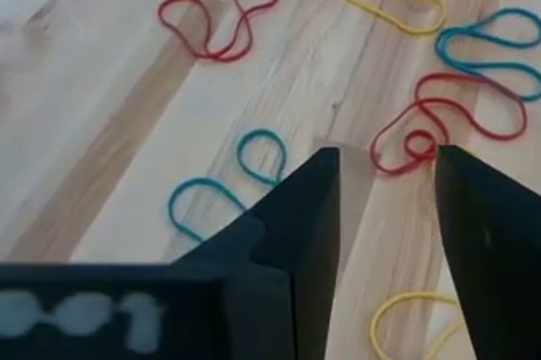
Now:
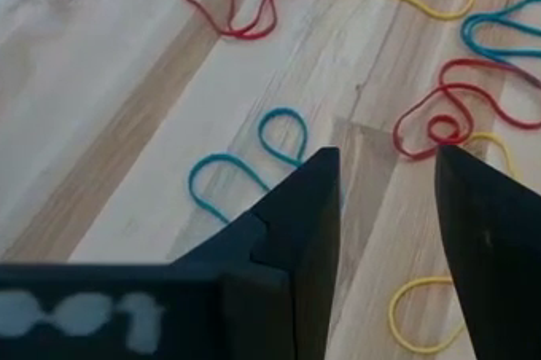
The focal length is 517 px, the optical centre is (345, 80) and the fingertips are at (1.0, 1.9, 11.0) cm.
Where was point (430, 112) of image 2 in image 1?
[407, 128]
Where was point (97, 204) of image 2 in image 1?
[78, 232]
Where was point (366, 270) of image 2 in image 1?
[349, 283]
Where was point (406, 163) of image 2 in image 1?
[384, 179]
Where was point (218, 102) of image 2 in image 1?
[196, 126]
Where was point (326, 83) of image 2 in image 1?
[303, 103]
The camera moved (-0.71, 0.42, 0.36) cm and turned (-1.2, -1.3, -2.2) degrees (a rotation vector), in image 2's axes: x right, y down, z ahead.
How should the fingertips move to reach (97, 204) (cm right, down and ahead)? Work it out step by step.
Same point in image 1: (78, 232)
Lens distortion: small
Corrected for the turn = (78, 232) rotated by (1.2, 1.3, 2.2) degrees = (89, 209)
Parallax in x = 89 - 97 = -8 px, too small to triangulate
Depth ≈ 26.1 cm
Right of the camera = (x - centre x) × depth / focal length = (97 - 345) × 26.1 / 517 = -12.5 cm
Down from the camera = (y - centre y) × depth / focal length = (204 - 80) × 26.1 / 517 = 6.3 cm
Offset = (right, down, depth) - fingertips = (-12.5, 6.3, 26.1) - (1.0, 1.9, 11.0) = (-13.5, 4.4, 15.1) cm
Is that point where the fingertips would close? no
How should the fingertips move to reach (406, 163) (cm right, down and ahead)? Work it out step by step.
Same point in image 1: (384, 179)
Lens distortion: small
Corrected for the turn = (384, 179) rotated by (1.2, 1.3, 2.2) degrees = (392, 170)
Parallax in x = 392 - 406 = -14 px
Pixels from centre = 392 - 345 = 47 px
Depth = (focal length × move right - pixels from centre × move ahead) / parallax = (517 × (-0.71) - 47 × 0.36) / (-14) = (-367.07 - 16.92) / (-14) = -383.99 / (-14) = 27.4 cm
Right of the camera = (x - centre x) × depth / focal length = (406 - 345) × 27.4 / 517 = 3.2 cm
Down from the camera = (y - centre y) × depth / focal length = (163 - 80) × 27.4 / 517 = 4.4 cm
Offset = (right, down, depth) - fingertips = (3.2, 4.4, 27.4) - (1.0, 1.9, 11.0) = (2.2, 2.5, 16.4) cm
Is that point where the fingertips would close? no
